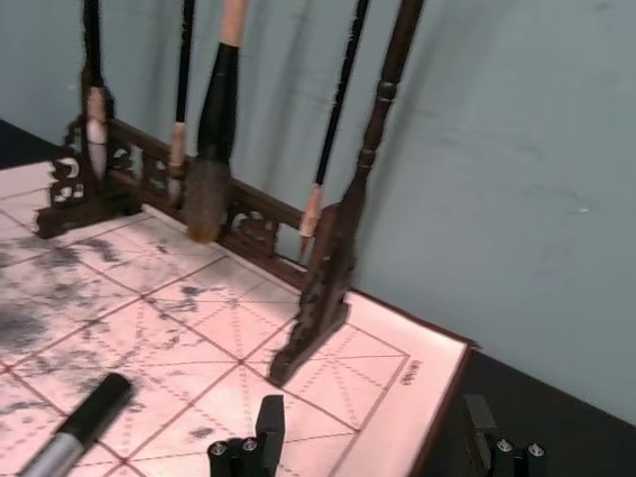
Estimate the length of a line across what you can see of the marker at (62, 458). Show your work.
Actual span ≈ 1.9 cm
Opposite edges: (45, 443), (73, 467)
Apparent span = √((73 - 45)² + (467 - 443)²) = 37 px
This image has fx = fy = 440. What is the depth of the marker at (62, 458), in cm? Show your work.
Depth = focal length × actual span / apparent span = 440 × 1.9 / 37 = 22.6 cm
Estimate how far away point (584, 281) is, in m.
0.381
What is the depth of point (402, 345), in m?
0.390
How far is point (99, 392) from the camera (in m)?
0.257
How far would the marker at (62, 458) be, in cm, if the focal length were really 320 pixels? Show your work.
Depth = focal length × actual span / apparent span = 320 × 1.9 / 37 = 16.4 cm
